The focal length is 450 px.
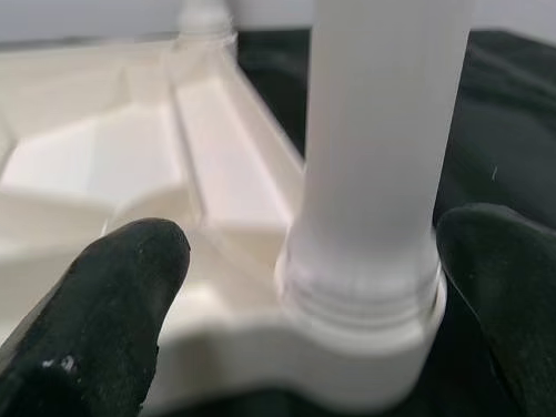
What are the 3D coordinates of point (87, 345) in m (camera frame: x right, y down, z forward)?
(-0.025, 0.018, 0.061)

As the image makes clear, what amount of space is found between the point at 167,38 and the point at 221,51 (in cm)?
7.3

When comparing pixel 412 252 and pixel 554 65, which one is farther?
pixel 554 65

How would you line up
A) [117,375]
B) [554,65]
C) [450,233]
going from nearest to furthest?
[117,375], [450,233], [554,65]

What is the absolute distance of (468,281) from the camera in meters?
0.091

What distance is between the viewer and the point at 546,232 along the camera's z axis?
0.262 feet

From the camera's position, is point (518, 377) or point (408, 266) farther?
point (408, 266)

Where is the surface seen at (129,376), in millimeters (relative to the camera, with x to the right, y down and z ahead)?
(-23, 26, 71)

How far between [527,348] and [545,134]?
330mm

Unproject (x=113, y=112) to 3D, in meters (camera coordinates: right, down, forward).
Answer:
(-0.136, -0.080, 0.367)

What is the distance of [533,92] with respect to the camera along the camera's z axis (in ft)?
1.381

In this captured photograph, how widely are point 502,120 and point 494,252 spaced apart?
32.9cm

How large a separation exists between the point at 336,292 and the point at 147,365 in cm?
6.4

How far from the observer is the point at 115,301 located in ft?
0.223

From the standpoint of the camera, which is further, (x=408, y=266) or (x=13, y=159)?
(x=13, y=159)

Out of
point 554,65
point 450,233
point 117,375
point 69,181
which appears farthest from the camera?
point 554,65

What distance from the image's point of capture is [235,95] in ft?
1.185

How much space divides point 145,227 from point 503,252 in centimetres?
6.8

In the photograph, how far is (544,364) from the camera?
6.8 cm

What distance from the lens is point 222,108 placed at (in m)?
0.363

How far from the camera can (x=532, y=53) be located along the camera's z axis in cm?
51.7

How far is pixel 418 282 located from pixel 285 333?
1.68 inches

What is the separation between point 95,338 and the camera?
0.204ft
